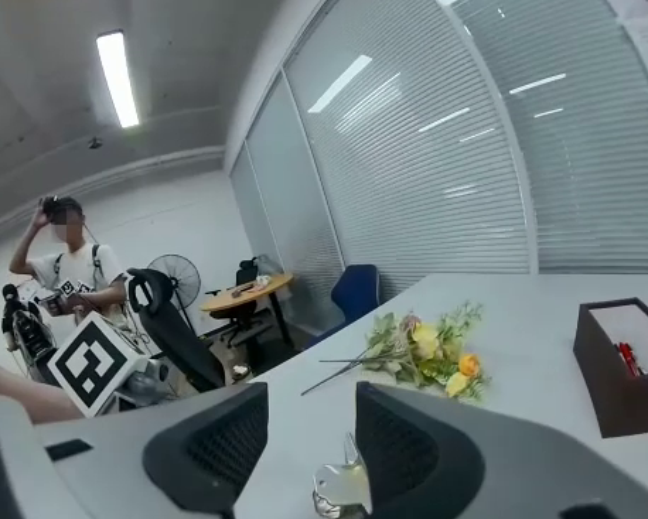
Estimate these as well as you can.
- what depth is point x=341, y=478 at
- About 197 mm
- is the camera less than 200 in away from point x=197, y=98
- Yes
